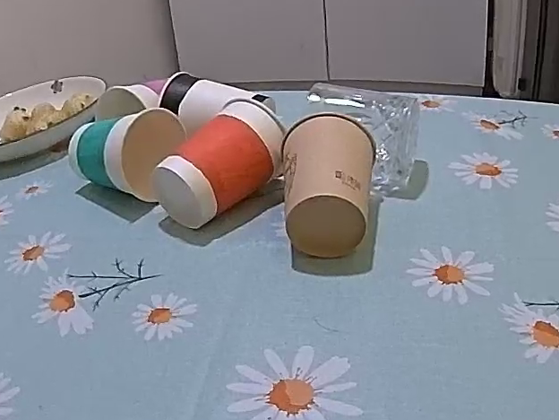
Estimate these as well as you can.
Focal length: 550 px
narrower than 10 cm, the tan paper cup at (328, 153)? Return a boolean. True
Depth to the tan paper cup at (328, 153), please. Use centimeters. Approx. 35.3 cm.
